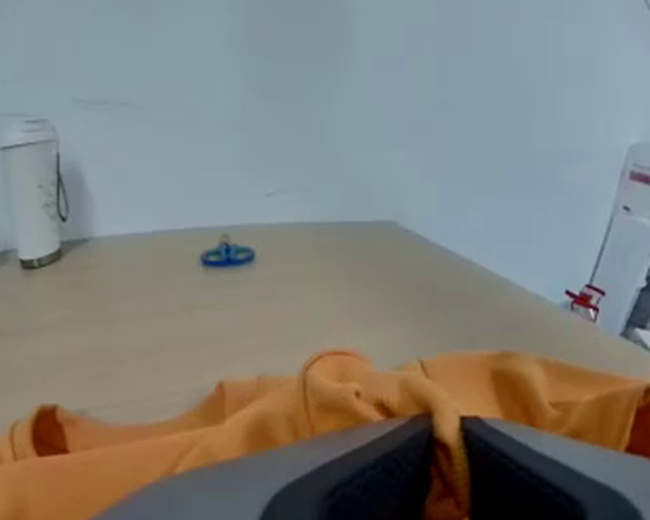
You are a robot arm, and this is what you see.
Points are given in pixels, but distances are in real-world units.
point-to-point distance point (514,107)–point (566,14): 18.0 inches
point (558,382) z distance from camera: 7.0 inches
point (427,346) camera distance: 9.9 inches
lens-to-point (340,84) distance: 22.2 inches
